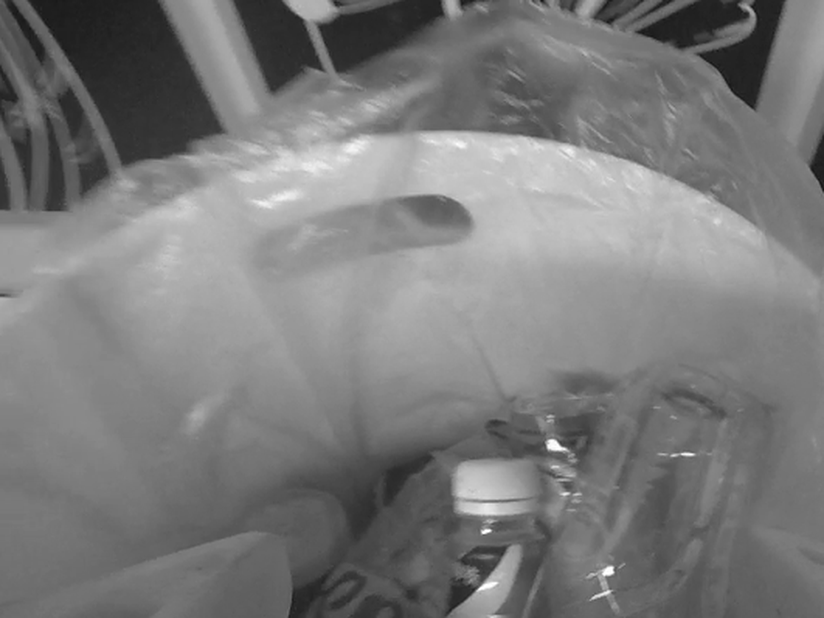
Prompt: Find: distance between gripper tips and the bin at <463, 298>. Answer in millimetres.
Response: 205

